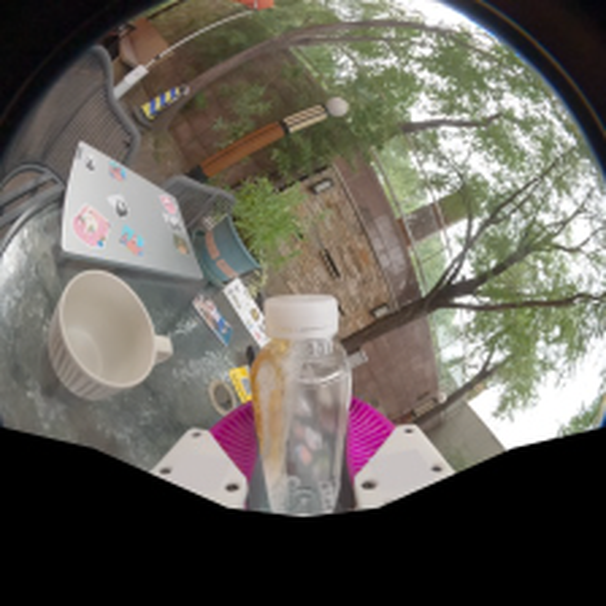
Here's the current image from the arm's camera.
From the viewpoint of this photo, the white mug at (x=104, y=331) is 0.16 m away.
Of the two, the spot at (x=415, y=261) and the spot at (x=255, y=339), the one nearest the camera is the spot at (x=255, y=339).
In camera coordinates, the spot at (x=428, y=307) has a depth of 3.71 m.
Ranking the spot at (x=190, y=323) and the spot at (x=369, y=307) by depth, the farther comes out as the spot at (x=369, y=307).
